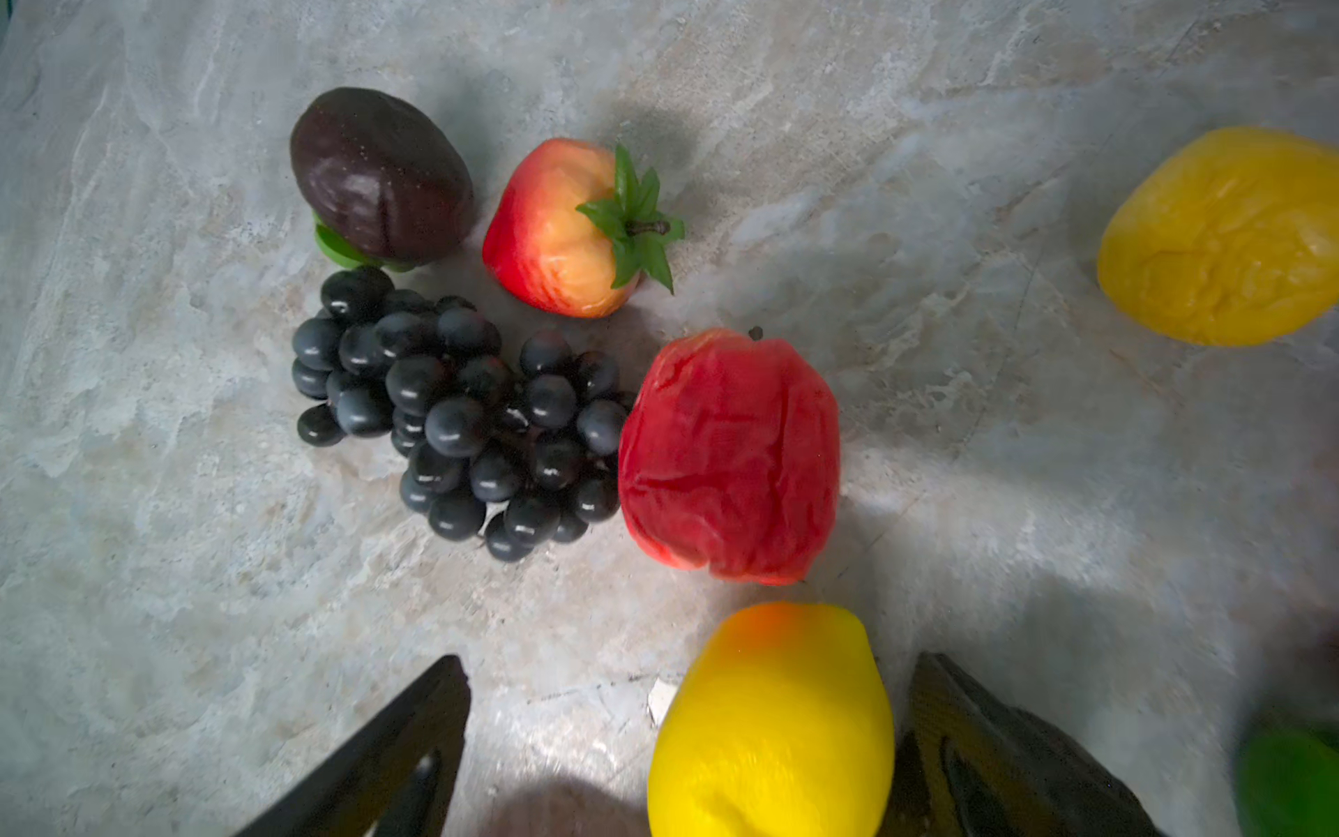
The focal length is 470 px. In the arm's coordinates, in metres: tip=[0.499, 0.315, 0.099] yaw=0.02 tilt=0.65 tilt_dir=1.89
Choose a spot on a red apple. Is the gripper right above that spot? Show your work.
Red apple: pixel (727, 457)
Going straight down, the gripper lands at: (732, 588)
Error right in the picture ~ 0.006 m
Error up in the picture ~ 0.043 m
Picture right, in the arm's axes = (cos(yaw), sin(yaw)) = (cos(0.02), sin(0.02)) = (1.000, 0.020)
Picture up, in the arm's axes = (-sin(yaw), cos(yaw)) = (-0.020, 1.000)
Move = error right * picture right + error up * picture up = 0.006 * (1.000, 0.020) + 0.043 * (-0.020, 1.000) = (0.005, 0.043) m
Goal = tip + move = (0.499, 0.315) + (0.005, 0.043) = (0.504, 0.358) m
Distance to move = sqrt(0.005**2 + 0.043**2) = 0.043 m
Lined up (within 0.02 m)? 0.043 >= 0.02, so no
